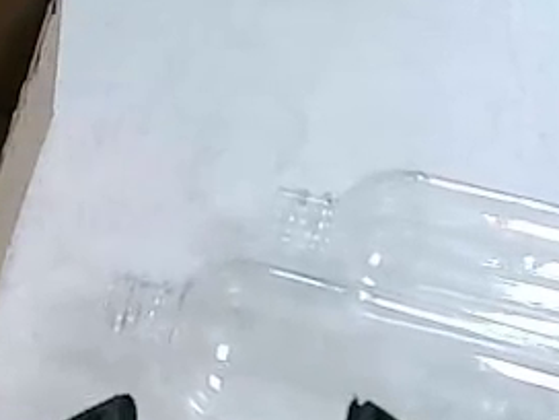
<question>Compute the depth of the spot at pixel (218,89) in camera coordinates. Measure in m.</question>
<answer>0.32 m</answer>
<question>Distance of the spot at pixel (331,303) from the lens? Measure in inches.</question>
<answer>10 in</answer>
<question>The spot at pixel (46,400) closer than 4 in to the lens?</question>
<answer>No</answer>
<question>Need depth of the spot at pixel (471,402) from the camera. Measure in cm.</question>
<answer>25 cm</answer>
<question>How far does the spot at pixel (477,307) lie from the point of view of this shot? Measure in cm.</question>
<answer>28 cm</answer>
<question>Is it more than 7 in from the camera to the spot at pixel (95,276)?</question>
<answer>Yes</answer>
